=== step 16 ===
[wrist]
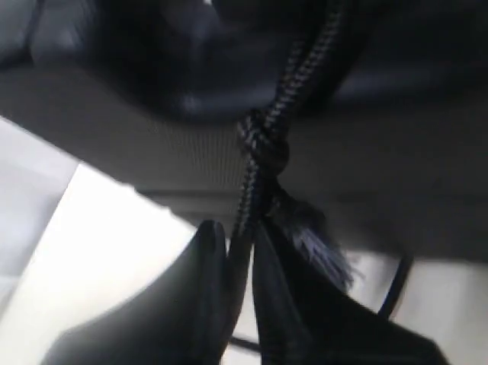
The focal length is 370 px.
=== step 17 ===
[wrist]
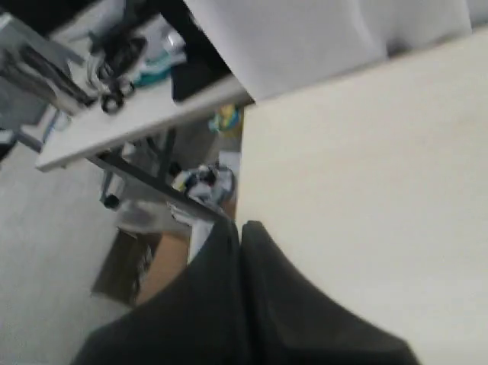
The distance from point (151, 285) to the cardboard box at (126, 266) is 19 centimeters.
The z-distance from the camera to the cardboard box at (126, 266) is 133 centimeters.
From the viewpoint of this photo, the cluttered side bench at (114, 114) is 72 centimeters away.
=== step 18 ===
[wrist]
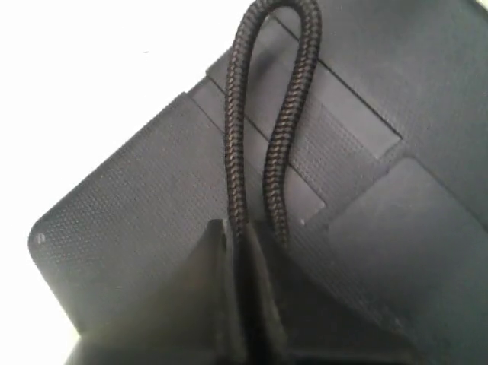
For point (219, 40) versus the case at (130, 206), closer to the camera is the case at (130, 206).
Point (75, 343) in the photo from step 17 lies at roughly 164 centimeters from the camera.
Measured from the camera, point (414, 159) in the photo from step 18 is 14 centimeters away.
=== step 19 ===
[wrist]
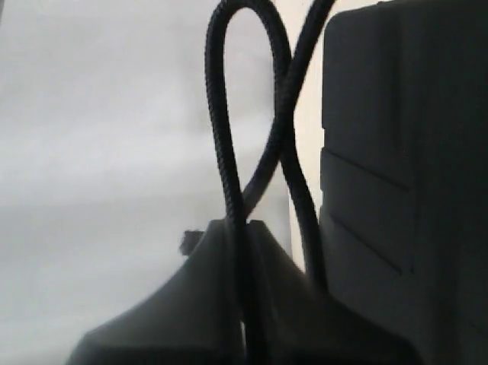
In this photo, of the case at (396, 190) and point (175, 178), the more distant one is point (175, 178).
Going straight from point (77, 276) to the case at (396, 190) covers 38 centimeters.
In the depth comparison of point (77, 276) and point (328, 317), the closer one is point (328, 317).
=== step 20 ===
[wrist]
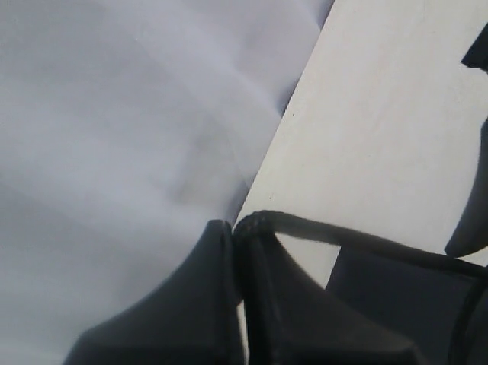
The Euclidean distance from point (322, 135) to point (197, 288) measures 49 centimeters.
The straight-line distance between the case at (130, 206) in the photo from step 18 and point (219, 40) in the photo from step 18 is 13 centimeters.
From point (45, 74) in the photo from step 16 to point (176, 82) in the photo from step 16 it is 4 centimeters.
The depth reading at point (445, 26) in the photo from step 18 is 15 centimeters.
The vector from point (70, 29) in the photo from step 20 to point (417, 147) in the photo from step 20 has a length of 39 centimeters.
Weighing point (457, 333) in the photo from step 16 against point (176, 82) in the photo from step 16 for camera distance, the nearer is point (176, 82) in the photo from step 16.
